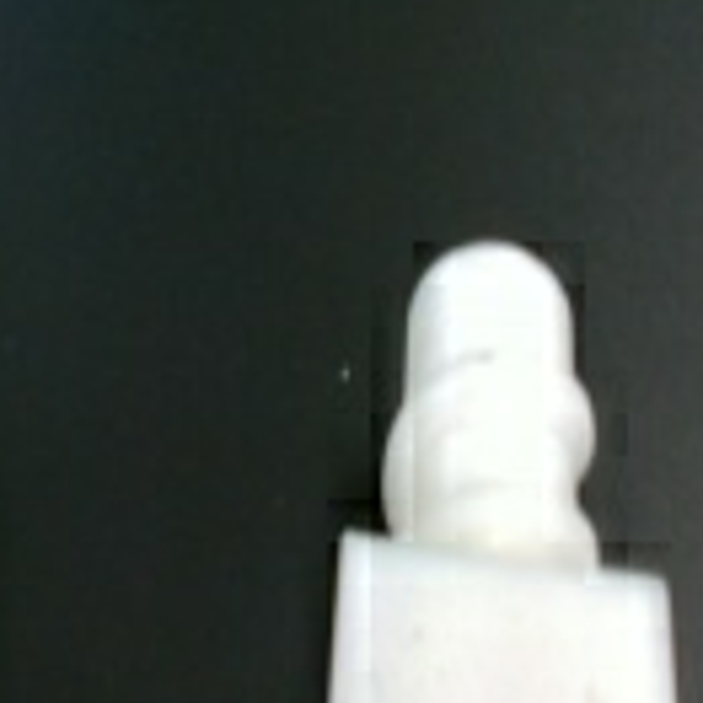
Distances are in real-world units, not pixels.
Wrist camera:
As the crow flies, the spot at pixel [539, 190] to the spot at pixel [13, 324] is 0.082 metres.
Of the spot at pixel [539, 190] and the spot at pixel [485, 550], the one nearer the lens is the spot at pixel [485, 550].
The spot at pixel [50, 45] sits 0.149 metres from the camera.
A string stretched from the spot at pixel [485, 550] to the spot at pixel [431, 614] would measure 0.010 metres.
